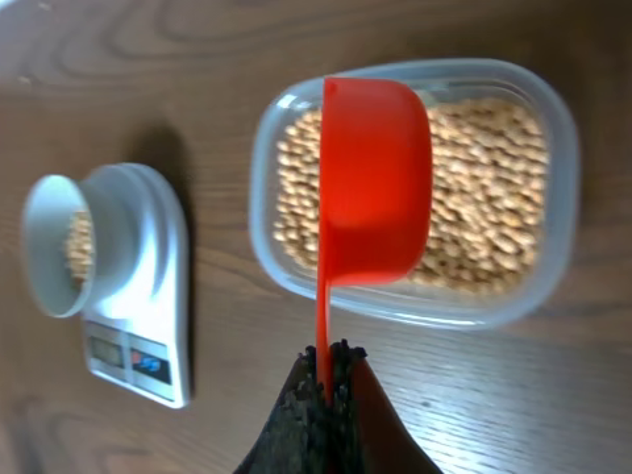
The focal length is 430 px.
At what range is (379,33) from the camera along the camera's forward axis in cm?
27.9

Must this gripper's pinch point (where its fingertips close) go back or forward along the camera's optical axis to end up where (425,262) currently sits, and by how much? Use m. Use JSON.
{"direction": "forward", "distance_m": 0.126}

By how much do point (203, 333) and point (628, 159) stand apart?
0.333 meters

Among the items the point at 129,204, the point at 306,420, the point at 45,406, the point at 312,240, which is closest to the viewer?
the point at 306,420

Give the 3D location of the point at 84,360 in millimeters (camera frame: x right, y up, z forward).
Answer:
(-269, -143, 497)

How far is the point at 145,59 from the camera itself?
0.417 m

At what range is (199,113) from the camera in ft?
1.239

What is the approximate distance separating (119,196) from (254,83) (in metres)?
0.152

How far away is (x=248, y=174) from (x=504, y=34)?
20.5 cm

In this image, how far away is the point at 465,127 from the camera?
20.4cm

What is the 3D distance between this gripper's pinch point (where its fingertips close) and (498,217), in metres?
0.141

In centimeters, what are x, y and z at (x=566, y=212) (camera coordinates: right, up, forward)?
(9.8, 1.0, 16.5)

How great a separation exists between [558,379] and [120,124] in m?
0.443

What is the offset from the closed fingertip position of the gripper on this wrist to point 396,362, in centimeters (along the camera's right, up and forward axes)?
(5.3, -4.8, 18.5)

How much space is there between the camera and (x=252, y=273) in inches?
13.69

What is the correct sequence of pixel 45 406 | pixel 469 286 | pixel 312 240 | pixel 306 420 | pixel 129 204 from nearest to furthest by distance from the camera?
1. pixel 306 420
2. pixel 469 286
3. pixel 312 240
4. pixel 129 204
5. pixel 45 406

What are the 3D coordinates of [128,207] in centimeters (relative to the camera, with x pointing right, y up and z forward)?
(-16.2, 2.6, 36.8)

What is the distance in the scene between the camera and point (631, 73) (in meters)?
0.206

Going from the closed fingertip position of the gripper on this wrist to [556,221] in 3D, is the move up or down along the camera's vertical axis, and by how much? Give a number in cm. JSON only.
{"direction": "up", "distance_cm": 4.0}

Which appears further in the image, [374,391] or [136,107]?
[136,107]

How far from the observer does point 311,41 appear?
1.014ft

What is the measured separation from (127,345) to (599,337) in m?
0.388

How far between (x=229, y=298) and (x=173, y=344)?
6.7 centimetres

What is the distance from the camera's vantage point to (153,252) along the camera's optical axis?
36.0 centimetres

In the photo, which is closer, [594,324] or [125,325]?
[594,324]

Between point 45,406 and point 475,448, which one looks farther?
point 45,406

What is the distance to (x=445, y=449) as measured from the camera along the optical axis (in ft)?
0.863
